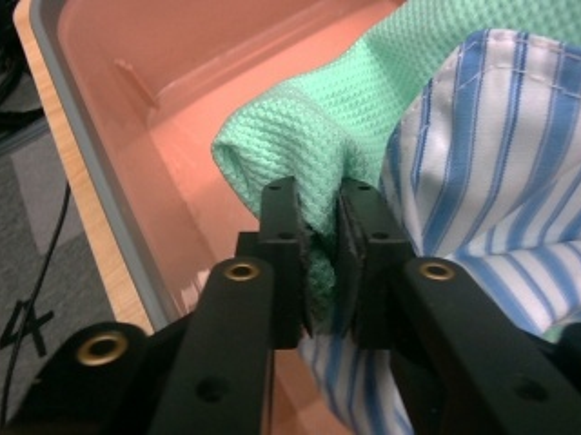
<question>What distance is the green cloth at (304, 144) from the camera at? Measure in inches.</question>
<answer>4.1 inches.</answer>
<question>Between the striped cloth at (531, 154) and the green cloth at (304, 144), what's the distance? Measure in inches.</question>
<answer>2.3 inches.</answer>
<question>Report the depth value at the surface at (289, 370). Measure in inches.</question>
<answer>7.0 inches.</answer>
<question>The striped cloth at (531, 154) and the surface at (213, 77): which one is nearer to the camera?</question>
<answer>The striped cloth at (531, 154).</answer>
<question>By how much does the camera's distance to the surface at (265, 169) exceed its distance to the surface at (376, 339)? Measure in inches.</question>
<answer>1.1 inches.</answer>
